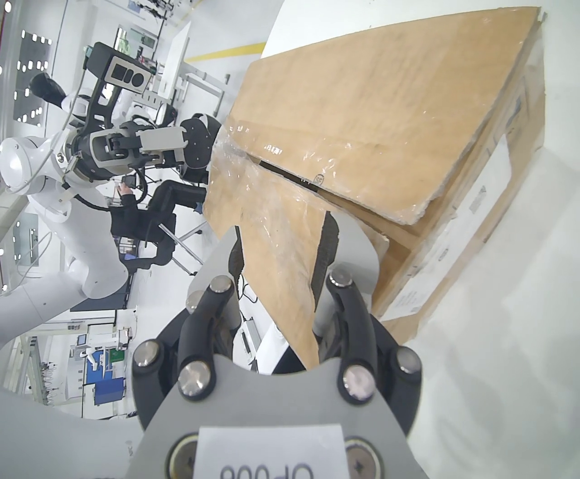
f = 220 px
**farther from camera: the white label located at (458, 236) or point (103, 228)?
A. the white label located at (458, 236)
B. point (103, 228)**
B. point (103, 228)

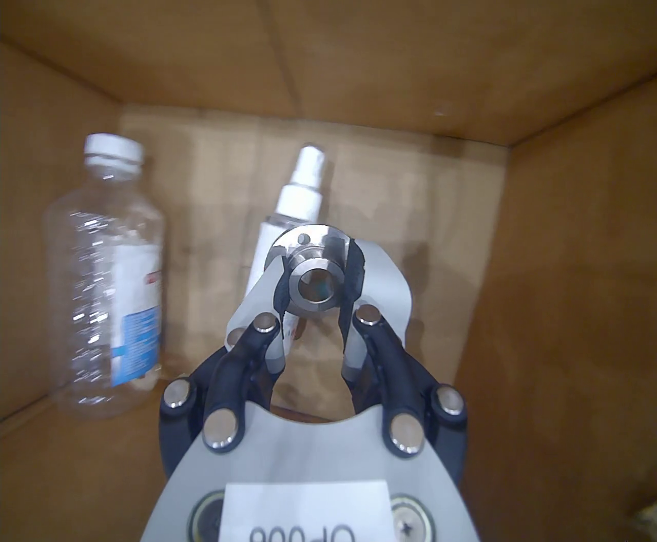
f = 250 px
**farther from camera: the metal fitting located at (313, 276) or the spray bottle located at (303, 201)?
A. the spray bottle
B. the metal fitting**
A. the spray bottle

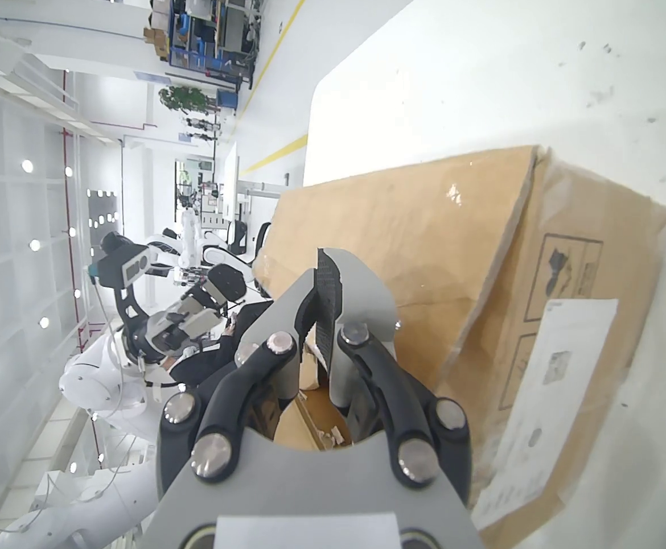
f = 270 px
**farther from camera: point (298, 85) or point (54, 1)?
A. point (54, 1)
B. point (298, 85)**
A. point (54, 1)

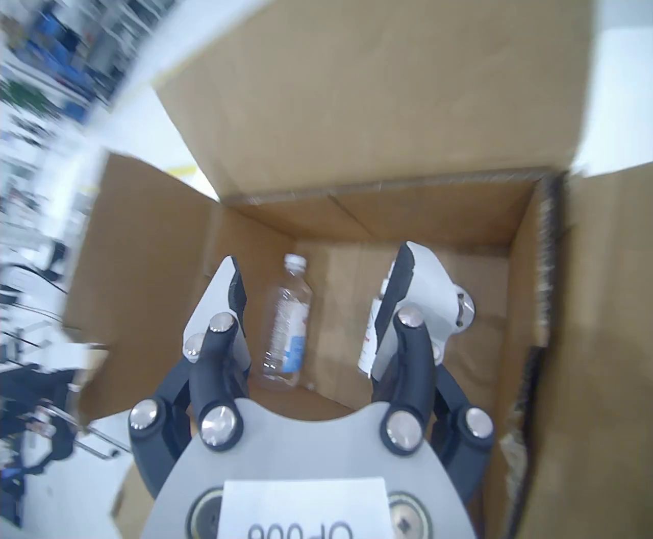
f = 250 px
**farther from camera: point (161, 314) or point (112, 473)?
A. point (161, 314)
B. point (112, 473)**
B. point (112, 473)

